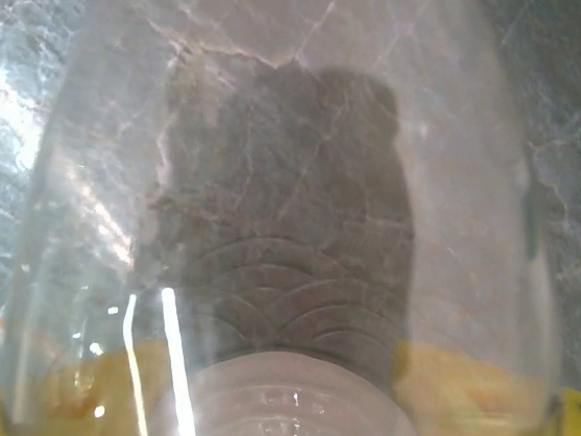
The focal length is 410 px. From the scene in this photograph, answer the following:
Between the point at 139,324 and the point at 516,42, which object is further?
the point at 139,324

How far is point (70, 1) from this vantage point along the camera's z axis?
7.6cm

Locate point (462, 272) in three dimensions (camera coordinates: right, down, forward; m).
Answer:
(0.042, 0.013, 0.100)

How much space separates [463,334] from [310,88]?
2.91 inches

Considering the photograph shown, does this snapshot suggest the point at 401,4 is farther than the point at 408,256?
No

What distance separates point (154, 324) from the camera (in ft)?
0.338

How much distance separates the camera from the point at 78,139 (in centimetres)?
8.5

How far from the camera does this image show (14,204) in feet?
0.296

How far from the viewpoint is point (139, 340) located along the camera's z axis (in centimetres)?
10.4

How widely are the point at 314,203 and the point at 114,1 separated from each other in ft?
0.189

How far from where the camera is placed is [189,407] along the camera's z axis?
0.109m

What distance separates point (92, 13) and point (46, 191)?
1.56 inches

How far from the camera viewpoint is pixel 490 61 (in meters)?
0.083

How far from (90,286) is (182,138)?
0.145 feet

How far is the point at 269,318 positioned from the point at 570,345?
0.263 feet

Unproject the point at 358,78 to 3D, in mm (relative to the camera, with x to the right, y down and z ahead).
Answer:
(14, -29, 83)

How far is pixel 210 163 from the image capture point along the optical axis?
3.48 inches

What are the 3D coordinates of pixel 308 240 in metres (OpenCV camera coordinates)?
(0.004, 0.005, 0.096)

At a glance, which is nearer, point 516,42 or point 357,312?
point 516,42

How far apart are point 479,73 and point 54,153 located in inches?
3.60

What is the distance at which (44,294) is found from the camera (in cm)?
9.9
